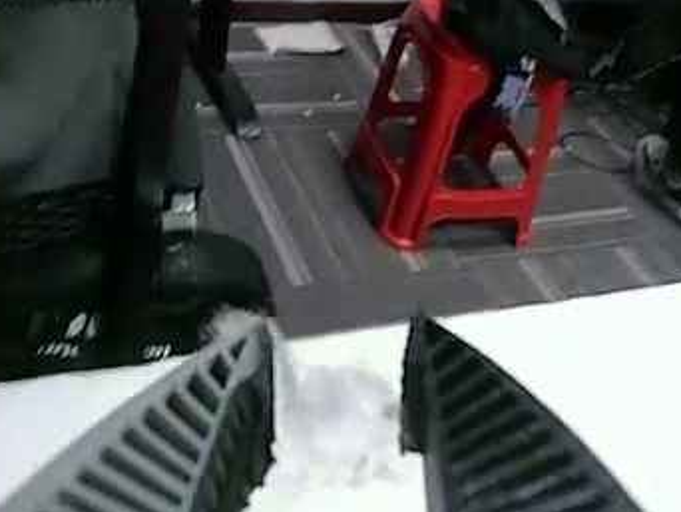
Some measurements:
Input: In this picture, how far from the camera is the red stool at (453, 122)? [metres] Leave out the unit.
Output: 1.590
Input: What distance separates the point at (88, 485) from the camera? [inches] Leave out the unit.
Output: 3.7
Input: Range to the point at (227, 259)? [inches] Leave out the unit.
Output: 37.2
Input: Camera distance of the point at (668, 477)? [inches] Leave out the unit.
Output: 19.9
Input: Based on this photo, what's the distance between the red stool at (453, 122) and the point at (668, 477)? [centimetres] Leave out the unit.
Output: 114.2
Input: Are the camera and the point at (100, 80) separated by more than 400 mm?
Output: Yes
